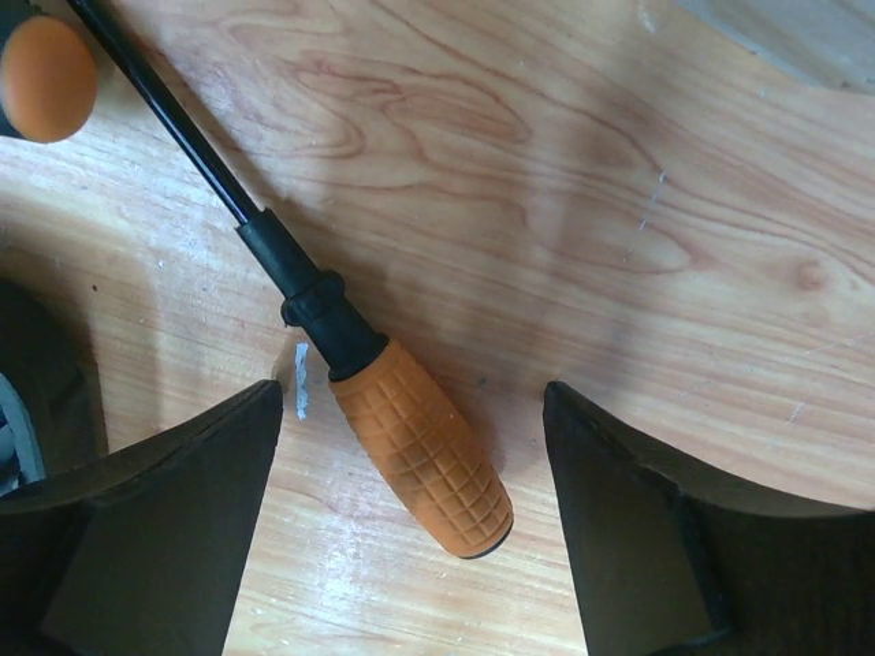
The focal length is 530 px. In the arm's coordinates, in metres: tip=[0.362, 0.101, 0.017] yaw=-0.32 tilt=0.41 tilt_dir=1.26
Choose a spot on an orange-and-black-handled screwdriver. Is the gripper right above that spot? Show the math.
Orange-and-black-handled screwdriver: pixel (427, 451)
Where the gripper would land: (410, 394)
Error right in the picture ≈ 0.005 m
Error up in the picture ≈ -0.003 m
Picture right, in the arm's axes = (cos(yaw), sin(yaw)) = (cos(-0.32), sin(-0.32)) = (0.949, -0.315)
Picture up, in the arm's axes = (-sin(yaw), cos(yaw)) = (0.315, 0.949)
Move = error right · picture right + error up · picture up = 0.005 · (0.949, -0.315) + (-0.003) · (0.315, 0.949) = (0.004, -0.004) m
Target = tip + move = (0.362, 0.101) + (0.004, -0.004) = (0.366, 0.097) m
Distance to move = √(0.004² + (-0.004)²) = 0.006 m
Lined up (within 0.02 m)? 0.006 < 0.02, so yes
